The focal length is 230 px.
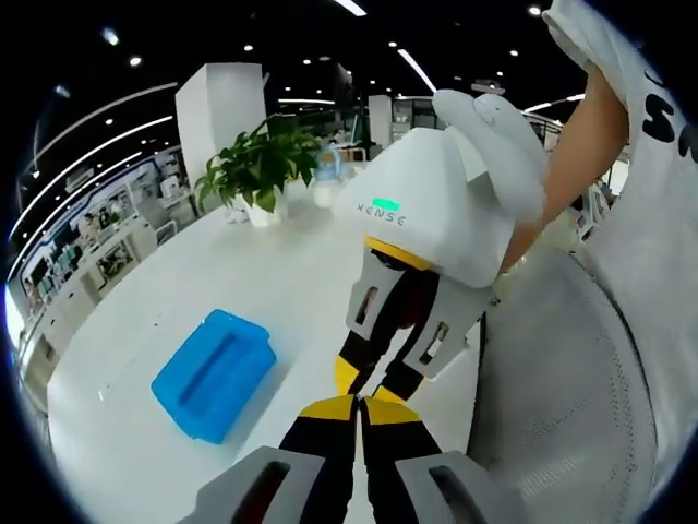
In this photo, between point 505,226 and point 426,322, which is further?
point 426,322

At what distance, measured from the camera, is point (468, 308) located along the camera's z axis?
11.2cm

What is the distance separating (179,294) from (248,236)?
27.5 cm

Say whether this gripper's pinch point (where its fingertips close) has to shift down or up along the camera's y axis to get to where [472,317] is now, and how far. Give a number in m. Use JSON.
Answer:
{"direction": "up", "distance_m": 0.040}

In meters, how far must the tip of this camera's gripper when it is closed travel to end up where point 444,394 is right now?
0.17

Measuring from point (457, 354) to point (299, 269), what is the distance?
1.284ft

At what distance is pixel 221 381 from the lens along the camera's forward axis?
0.841ft

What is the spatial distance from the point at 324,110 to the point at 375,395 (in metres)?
6.11

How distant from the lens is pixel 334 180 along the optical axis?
26.80 inches

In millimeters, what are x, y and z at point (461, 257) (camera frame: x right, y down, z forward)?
(34, -8, 72)

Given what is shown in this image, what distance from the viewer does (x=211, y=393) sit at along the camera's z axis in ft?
0.79

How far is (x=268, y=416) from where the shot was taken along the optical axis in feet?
0.74

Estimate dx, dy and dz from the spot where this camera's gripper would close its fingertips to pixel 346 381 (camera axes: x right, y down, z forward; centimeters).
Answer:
(-1.4, 1.4, 4.2)

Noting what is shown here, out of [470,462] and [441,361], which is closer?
[470,462]

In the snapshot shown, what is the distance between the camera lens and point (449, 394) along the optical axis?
0.23m

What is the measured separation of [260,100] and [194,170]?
4.321ft

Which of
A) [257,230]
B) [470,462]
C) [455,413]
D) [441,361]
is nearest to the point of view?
[470,462]

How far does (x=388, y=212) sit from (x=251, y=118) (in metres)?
3.40

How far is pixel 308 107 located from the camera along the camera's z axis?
417.1cm

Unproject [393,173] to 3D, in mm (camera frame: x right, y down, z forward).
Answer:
(10, -35, 67)

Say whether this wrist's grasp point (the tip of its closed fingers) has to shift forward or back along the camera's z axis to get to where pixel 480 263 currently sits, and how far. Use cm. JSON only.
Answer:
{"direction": "back", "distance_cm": 3.8}

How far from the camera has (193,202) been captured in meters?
2.26

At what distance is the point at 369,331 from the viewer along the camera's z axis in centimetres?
14.8

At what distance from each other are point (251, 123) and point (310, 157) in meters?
2.77

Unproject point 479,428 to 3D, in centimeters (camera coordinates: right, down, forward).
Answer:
(13.2, 16.3, 19.4)

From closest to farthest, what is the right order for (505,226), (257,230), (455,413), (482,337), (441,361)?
(505,226) < (441,361) < (455,413) < (482,337) < (257,230)

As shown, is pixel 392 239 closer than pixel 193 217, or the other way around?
pixel 392 239
